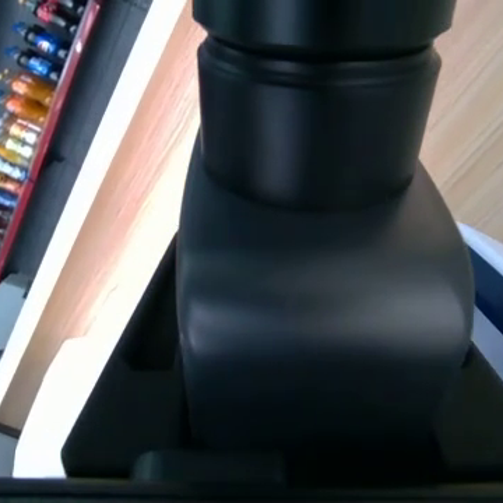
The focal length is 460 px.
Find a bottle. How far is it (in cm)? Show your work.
Position in the image: (28, 57)
Edge pixels: (8, 48), (60, 76)
Span in the image = √((60 − 8)² + (76 − 48)²) = 59 px
Real span ≈ 22.1 cm
Depth = focal length × real span / span in the image = 460 × 22.1 / 59 = 172.3 cm
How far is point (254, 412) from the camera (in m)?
0.07
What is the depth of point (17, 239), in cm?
220.2
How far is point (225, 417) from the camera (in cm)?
6.5
